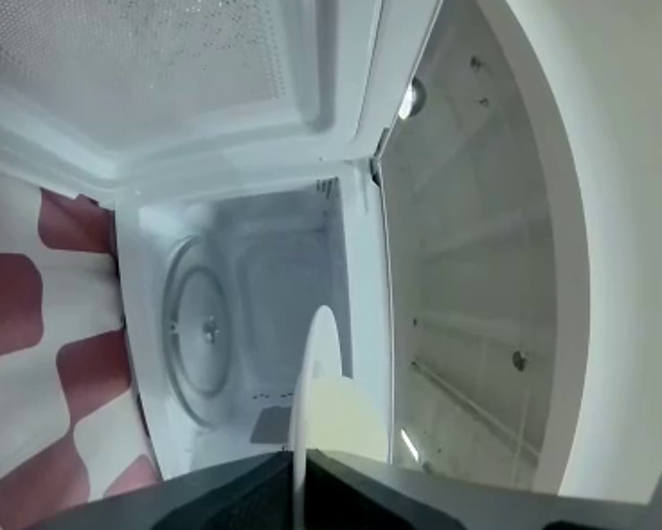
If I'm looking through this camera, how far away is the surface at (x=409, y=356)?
Maybe 544.2 centimeters.
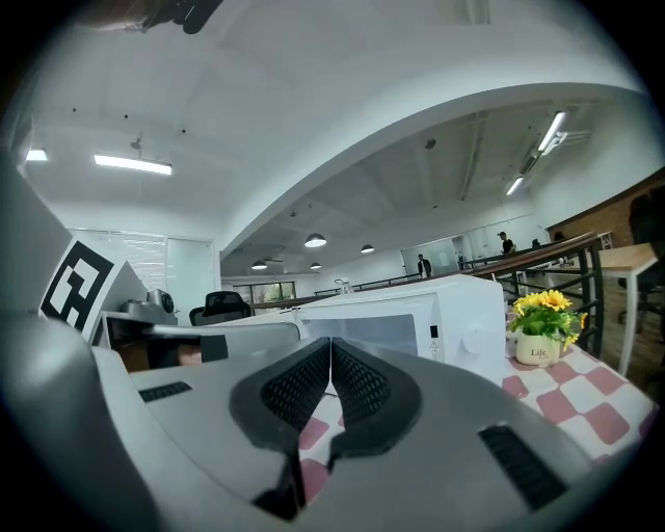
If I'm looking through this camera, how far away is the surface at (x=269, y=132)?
Maybe 158.9 centimeters.
